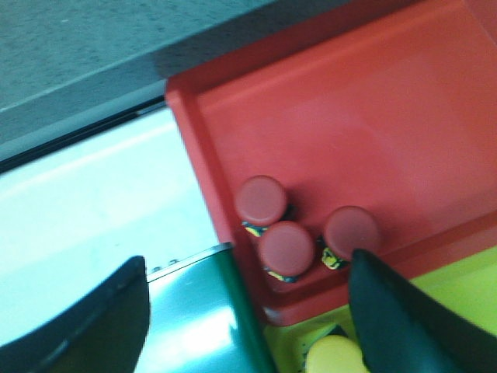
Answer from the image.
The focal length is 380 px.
Input: What's the actual width across the red button located at (285,245)? Roughly is fine. Reply in plain English.
Output: Around 0.04 m, I'd say.
Input: From where this photo was taken, how far away is the red button located at (285,245)? Roughly is fine. Reply in plain English.
Output: 0.26 m or so.
Input: For this photo, is the yellow button located at (334,353) or the red tray closer to the camera? Reply in plain English.
Output: The yellow button, by the look of it.
